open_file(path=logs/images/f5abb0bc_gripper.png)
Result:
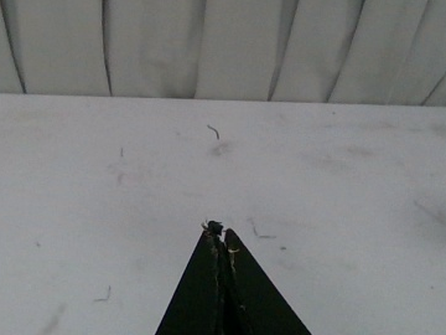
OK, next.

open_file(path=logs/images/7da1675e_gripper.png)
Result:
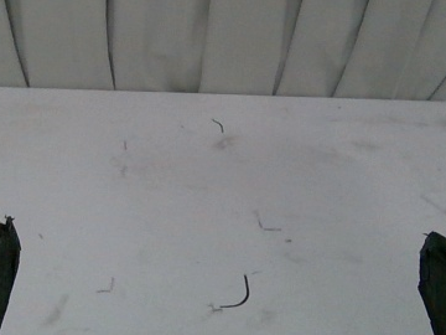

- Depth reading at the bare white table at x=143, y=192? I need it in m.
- About 0.52 m.
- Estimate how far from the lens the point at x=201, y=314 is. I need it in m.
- About 0.40 m.
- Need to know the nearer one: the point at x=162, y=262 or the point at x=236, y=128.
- The point at x=162, y=262.
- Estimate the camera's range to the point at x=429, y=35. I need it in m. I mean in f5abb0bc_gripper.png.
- About 0.67 m.
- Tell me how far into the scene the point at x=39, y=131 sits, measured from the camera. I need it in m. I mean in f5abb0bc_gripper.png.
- About 0.61 m.
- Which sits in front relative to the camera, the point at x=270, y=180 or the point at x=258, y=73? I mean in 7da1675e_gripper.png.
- The point at x=270, y=180.
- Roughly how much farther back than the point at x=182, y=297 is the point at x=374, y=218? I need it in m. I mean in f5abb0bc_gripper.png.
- About 0.46 m.
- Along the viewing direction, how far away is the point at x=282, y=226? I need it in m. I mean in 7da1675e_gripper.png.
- About 0.50 m.
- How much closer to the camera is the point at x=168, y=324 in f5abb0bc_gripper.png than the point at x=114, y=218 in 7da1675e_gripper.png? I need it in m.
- 0.41 m.
